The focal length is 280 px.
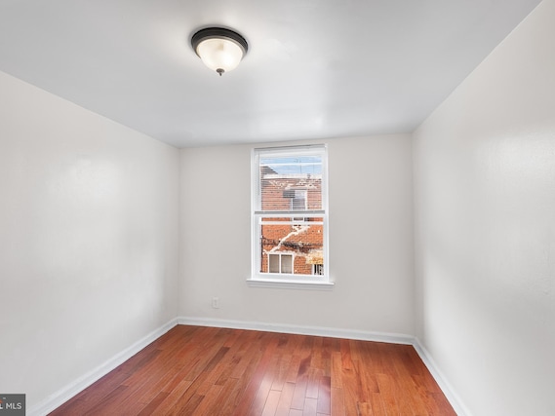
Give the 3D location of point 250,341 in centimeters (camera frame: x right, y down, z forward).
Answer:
(-32, 154, 328)

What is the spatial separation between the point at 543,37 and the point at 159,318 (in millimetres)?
3981

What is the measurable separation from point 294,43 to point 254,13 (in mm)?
305

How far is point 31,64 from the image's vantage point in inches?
67.2

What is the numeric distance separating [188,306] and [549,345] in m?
3.56

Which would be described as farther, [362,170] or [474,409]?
[362,170]

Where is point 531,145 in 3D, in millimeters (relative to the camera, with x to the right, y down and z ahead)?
(1165, -287, 1340)

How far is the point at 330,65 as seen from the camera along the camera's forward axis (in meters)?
1.76

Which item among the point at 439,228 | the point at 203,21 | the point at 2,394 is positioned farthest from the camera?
the point at 439,228

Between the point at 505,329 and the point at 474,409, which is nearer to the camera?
the point at 505,329

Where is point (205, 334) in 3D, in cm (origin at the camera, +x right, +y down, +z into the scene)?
(-89, 155, 346)

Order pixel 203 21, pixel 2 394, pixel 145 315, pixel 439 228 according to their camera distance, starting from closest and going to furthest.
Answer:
pixel 203 21 < pixel 2 394 < pixel 439 228 < pixel 145 315

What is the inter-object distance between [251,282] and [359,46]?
2.86m

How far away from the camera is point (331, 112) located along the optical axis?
2.60 m

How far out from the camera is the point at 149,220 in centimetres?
329

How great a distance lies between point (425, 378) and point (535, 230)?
1.87m

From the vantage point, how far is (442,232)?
2439 mm

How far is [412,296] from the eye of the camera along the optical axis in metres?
3.26

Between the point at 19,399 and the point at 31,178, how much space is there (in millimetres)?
1501

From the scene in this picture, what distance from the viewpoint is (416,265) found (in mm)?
3191

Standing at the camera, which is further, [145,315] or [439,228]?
[145,315]

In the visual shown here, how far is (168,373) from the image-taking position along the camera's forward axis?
2.60 metres

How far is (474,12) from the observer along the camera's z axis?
130 centimetres
